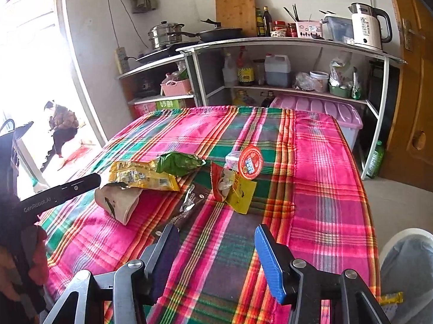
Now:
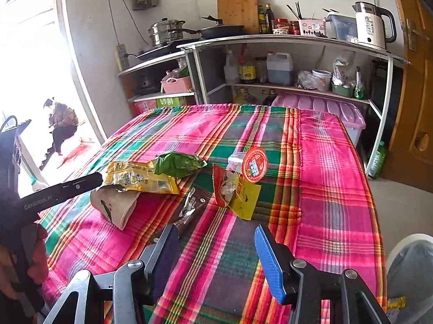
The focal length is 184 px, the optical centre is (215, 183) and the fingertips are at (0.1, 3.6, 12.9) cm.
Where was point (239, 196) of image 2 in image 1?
[235, 191]
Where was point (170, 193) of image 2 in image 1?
[171, 190]
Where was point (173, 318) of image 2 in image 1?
[173, 306]
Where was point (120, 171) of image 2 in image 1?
[123, 170]
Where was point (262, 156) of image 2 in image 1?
[258, 155]
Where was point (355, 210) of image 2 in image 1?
[348, 204]
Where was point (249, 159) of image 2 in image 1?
[245, 157]
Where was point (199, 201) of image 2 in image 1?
[198, 197]
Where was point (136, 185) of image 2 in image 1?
[139, 182]
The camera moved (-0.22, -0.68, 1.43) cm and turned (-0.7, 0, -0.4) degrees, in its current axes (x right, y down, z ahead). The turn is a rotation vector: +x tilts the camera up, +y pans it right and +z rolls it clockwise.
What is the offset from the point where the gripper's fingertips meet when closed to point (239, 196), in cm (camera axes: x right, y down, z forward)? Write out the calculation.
Match in image 1: (235, 191)
Lens distortion: small
Without the rotation = (235, 191) rotated by (0.7, 0, 0.4) degrees = (235, 189)
Disparity in y = 189 - 196 = -7 px, too small to triangulate
Depth by eye ≈ 19.4 cm
Right of the camera = (x - centre x) · depth / focal length = (239 - 215) · 19.4 / 184 = 2.5 cm
Down from the camera = (y - centre y) · depth / focal length = (196 - 183) · 19.4 / 184 = 1.4 cm
From the fingertips = (right, down, depth) - fingertips = (2.5, 1.4, 19.4) - (0.1, 3.6, 12.9) = (2.4, -2.2, 6.5) cm
Would closing now pinch that exact spot? no
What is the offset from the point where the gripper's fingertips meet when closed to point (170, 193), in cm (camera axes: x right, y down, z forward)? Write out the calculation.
Match in image 1: (171, 190)
Lens distortion: small
Without the rotation = (171, 190) rotated by (0.7, 0, 0.4) degrees = (171, 187)
Disparity in y = 187 - 193 = -6 px, too small to triangulate
Depth by eye ≈ 23.3 cm
Right of the camera = (x - centre x) · depth / focal length = (170 - 215) · 23.3 / 184 = -5.7 cm
Down from the camera = (y - centre y) · depth / focal length = (193 - 183) · 23.3 / 184 = 1.3 cm
From the fingertips = (right, down, depth) - fingertips = (-5.7, 1.3, 23.3) - (0.1, 3.6, 12.9) = (-5.8, -2.3, 10.4) cm
Would closing now pinch that exact spot? no
